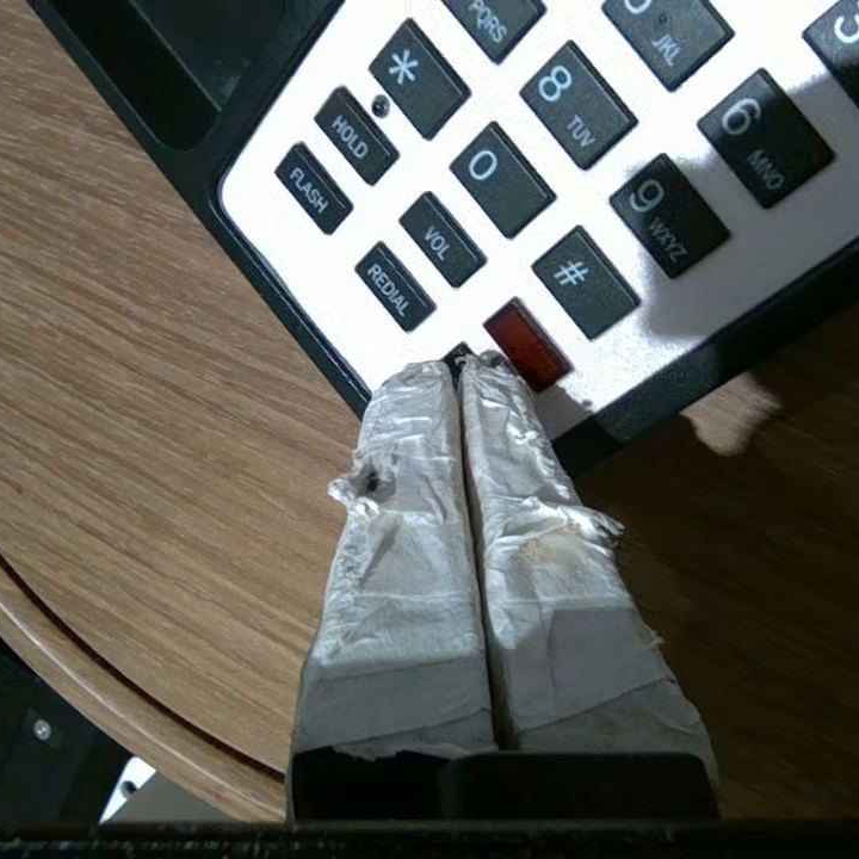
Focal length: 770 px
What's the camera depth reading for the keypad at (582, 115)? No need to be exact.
4 in.
